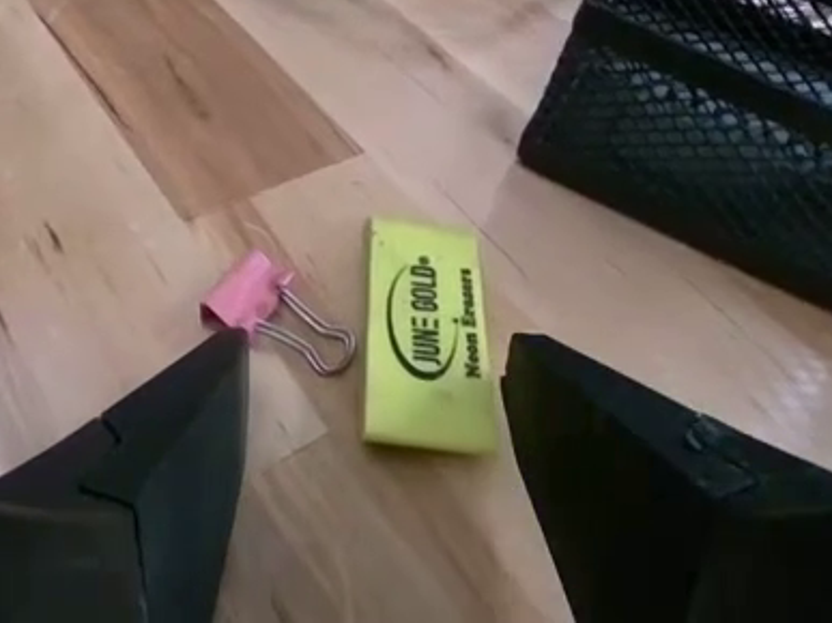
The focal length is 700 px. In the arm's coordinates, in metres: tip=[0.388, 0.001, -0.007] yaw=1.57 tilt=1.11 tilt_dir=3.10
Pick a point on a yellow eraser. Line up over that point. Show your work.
Yellow eraser: pixel (431, 387)
Where the gripper would land: (385, 359)
Offset right in the picture ~ 0.007 m
Offset up in the picture ~ -0.005 m
Picture right, in the arm's axes = (cos(yaw), sin(yaw)) = (cos(1.57), sin(1.57)) = (0.001, 1.000)
Picture up, in the arm's axes = (-sin(yaw), cos(yaw)) = (-1.000, 0.001)
Move = offset right * picture right + offset up * picture up = 0.007 * (0.001, 1.000) + (-0.005) * (-1.000, 0.001) = (0.005, 0.007) m
New position = tip + move = (0.388, 0.001) + (0.005, 0.007) = (0.393, 0.008) m
Length of the move = sqrt(0.005**2 + 0.007**2) = 0.009 m
Already lined up (within 0.02 m)? 0.009 < 0.02, so yes
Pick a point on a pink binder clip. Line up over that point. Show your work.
Pink binder clip: pixel (241, 303)
Where the gripper would land: (385, 359)
Offset right in the picture ~ -0.023 m
Offset up in the picture ~ 0.012 m
Picture right, in the arm's axes = (cos(yaw), sin(yaw)) = (cos(1.57), sin(1.57)) = (0.001, 1.000)
Picture up, in the arm's axes = (-sin(yaw), cos(yaw)) = (-1.000, 0.001)
Move = offset right * picture right + offset up * picture up = -0.023 * (0.001, 1.000) + 0.012 * (-1.000, 0.001) = (-0.012, -0.023) m
New position = tip + move = (0.388, 0.001) + (-0.012, -0.023) = (0.376, -0.022) m
Length of the move = sqrt((-0.012)**2 + (-0.023)**2) = 0.026 m
Already lined up (within 0.02 m)? 0.026 >= 0.02, so no
